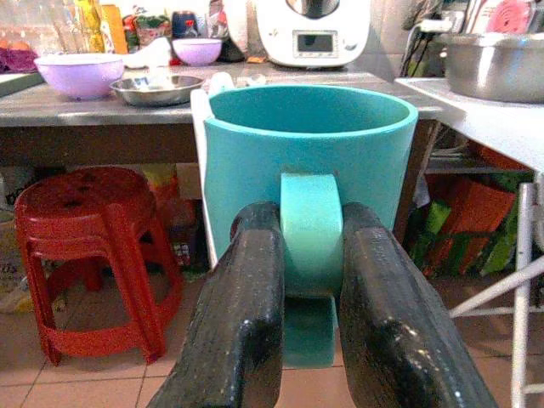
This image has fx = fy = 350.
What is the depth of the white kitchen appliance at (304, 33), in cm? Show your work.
Real size ≈ 28.1 cm
Edge pixels: (259, 33), (367, 33)
Apparent size = 367 − 259 = 108 px
Depth = focal length × real size / apparent size = 350 × 28.1 / 108 = 91.1 cm
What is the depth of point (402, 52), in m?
1.210
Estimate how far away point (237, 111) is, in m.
0.148
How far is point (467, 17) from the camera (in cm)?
85.1
